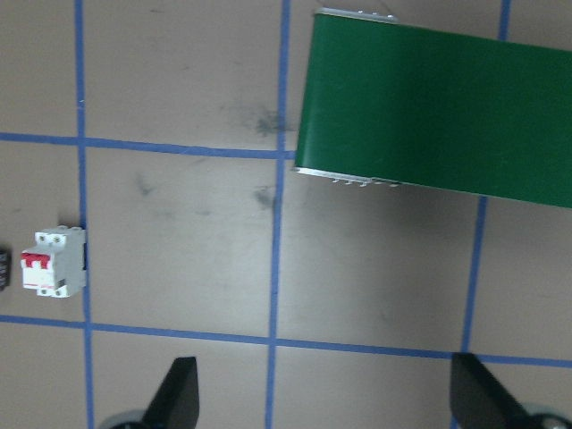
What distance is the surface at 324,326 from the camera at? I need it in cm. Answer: 52.6cm
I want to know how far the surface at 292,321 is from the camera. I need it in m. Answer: 0.527m
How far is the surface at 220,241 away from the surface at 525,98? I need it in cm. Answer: 36.9cm
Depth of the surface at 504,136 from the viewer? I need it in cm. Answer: 41.3cm
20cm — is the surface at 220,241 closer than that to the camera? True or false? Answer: false
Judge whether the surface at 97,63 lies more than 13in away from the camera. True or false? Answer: true
